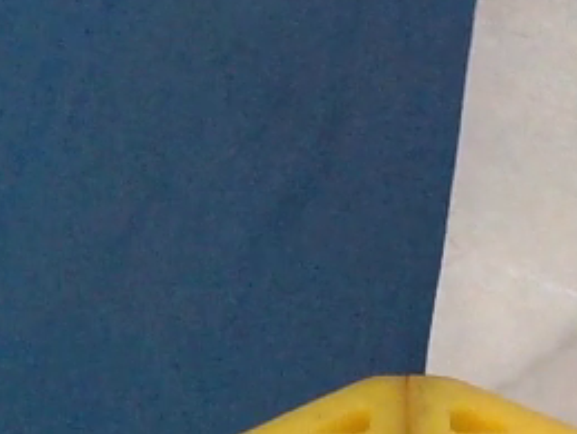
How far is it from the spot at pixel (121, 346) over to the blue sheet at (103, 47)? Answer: Approximately 81mm.
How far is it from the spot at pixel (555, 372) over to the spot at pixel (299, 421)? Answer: Approximately 181mm.
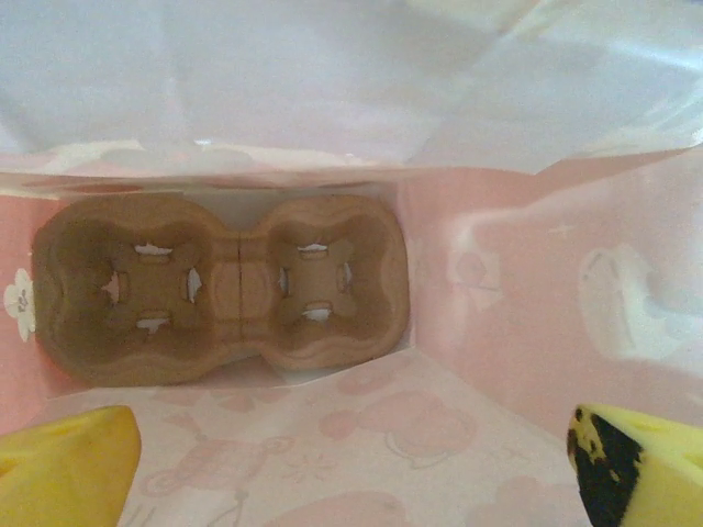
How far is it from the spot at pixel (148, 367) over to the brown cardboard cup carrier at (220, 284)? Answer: Approximately 62mm.
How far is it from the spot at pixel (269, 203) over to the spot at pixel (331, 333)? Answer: Approximately 99mm.
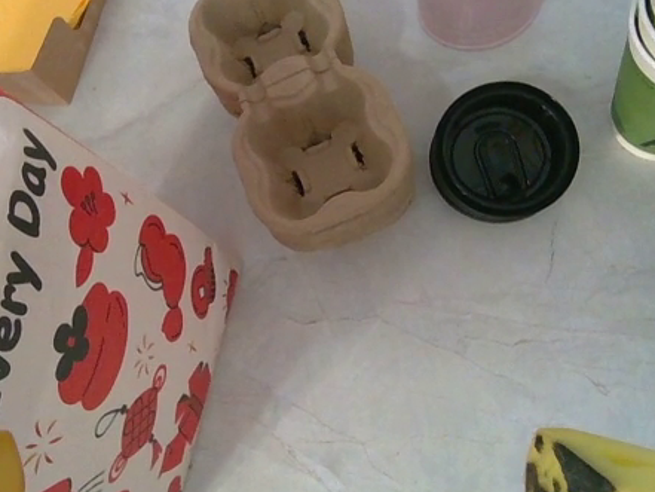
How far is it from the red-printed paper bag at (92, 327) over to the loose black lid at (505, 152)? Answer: Approximately 290mm.
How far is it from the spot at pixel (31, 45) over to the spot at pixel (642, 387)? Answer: Approximately 571mm.
